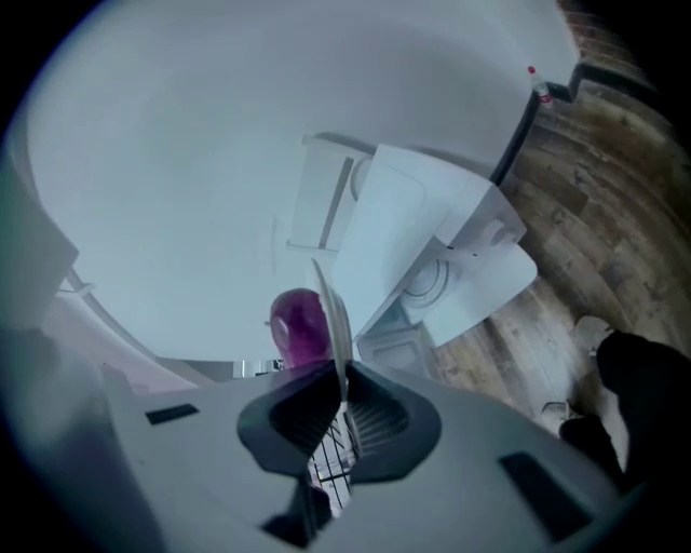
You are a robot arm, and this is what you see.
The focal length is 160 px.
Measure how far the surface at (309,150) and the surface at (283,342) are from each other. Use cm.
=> Approximately 44.7 centimetres.
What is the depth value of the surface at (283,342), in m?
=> About 0.106 metres.
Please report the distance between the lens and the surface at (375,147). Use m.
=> 0.388 metres, roughly.
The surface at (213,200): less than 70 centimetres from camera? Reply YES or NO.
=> YES
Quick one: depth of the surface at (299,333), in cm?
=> Close to 10.4 centimetres.
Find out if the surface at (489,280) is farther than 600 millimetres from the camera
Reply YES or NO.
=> NO
